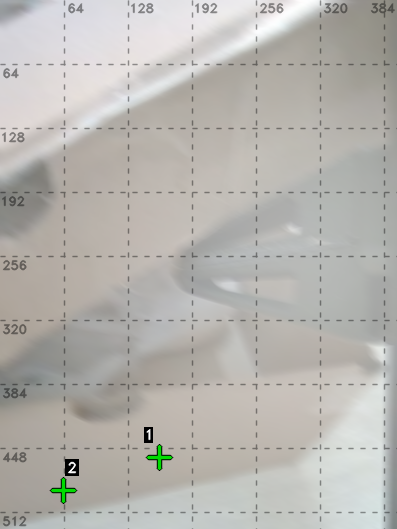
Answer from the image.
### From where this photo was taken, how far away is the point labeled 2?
In camera coordinates, the point labeled 2 has a depth of 7.2 in.

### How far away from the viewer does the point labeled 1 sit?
The picture puts the point labeled 1 at a depth of 7.3 in.

